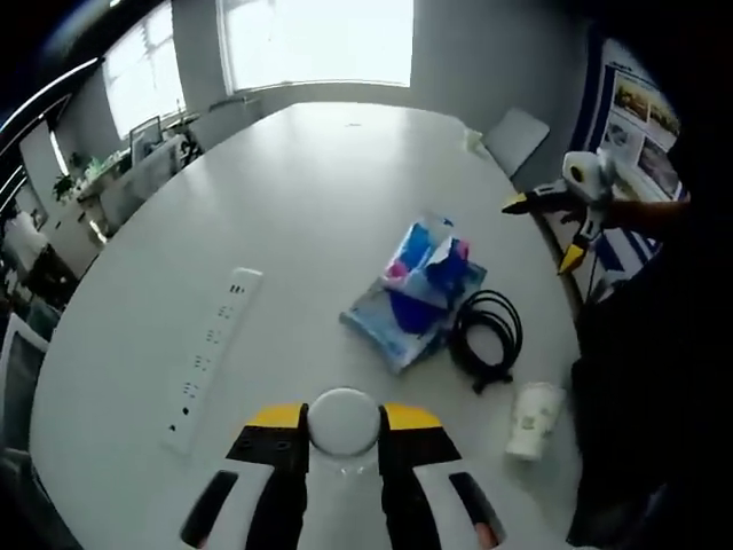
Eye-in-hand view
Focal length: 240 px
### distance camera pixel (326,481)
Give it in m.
Approximately 0.215 m.

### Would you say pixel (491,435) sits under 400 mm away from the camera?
Yes.

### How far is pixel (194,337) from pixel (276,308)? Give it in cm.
15.1 cm or so.

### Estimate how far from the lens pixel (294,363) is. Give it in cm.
The depth is 29.9 cm.

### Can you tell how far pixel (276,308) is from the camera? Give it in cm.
Roughly 34.5 cm.

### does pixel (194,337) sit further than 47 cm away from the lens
No.

